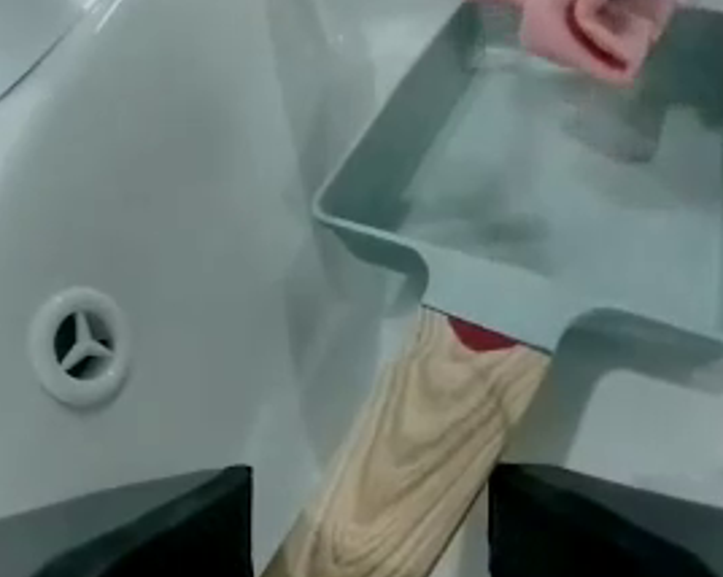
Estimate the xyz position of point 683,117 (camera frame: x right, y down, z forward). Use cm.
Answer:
(17.0, -8.9, 16.8)

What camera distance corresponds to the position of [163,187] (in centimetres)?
11.8

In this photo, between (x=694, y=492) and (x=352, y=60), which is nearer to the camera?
(x=694, y=492)

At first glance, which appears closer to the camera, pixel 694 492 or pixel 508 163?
pixel 694 492

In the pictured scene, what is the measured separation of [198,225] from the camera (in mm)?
130

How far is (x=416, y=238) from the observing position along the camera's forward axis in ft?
0.579

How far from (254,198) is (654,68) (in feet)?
0.758

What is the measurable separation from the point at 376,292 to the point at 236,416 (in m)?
0.086

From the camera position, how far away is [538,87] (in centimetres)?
20.6

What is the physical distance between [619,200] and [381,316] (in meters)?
0.118

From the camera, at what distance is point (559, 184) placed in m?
0.170

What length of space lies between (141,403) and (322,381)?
87 millimetres

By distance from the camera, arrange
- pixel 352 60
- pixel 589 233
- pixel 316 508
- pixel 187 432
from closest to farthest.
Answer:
pixel 316 508 → pixel 187 432 → pixel 589 233 → pixel 352 60

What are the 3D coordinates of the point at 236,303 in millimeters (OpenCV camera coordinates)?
(-45, 5, 141)

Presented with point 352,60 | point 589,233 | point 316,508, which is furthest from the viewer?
point 352,60

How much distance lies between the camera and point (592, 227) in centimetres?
15.3

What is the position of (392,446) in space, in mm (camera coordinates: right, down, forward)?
(7, 35, 87)

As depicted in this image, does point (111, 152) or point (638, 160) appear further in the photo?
point (638, 160)

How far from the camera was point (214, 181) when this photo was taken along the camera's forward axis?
140 millimetres

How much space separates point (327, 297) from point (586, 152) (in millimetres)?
144

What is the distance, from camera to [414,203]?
188 mm

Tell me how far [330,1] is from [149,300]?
253 mm

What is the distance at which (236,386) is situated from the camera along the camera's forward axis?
0.134 meters
